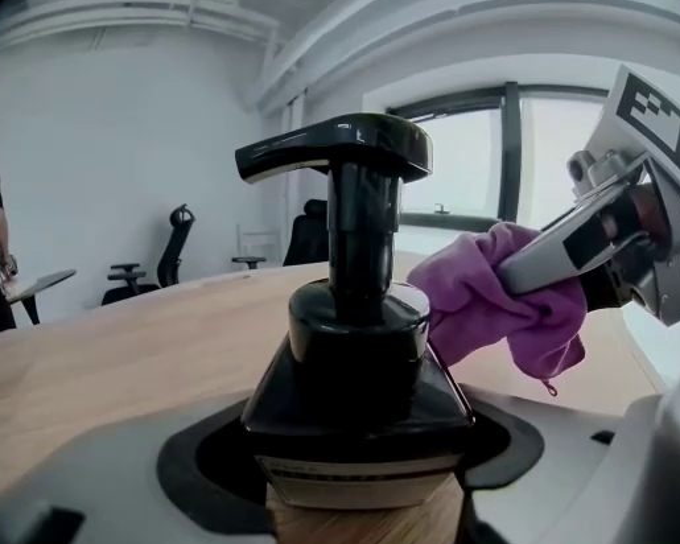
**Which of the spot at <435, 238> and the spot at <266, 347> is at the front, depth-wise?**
spot at <266, 347>

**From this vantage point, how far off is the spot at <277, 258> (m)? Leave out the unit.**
2.117

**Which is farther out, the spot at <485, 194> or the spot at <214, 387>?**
spot at <485, 194>

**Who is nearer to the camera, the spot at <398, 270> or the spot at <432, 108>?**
spot at <398, 270>

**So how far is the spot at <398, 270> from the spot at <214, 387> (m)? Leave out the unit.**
0.457

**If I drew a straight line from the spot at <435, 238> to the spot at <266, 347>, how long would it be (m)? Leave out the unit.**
1.388

